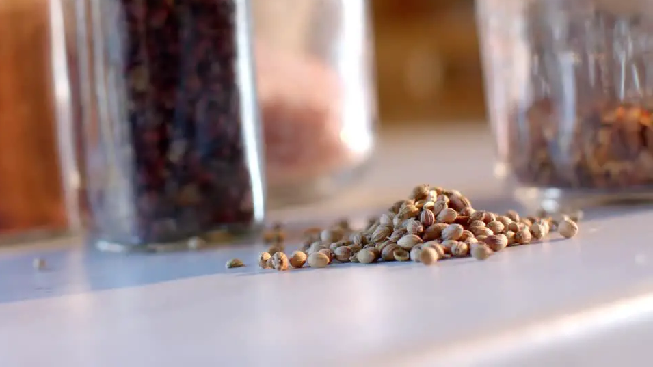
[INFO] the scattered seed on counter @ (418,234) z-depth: 36.4 cm
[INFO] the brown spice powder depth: 43.5 cm
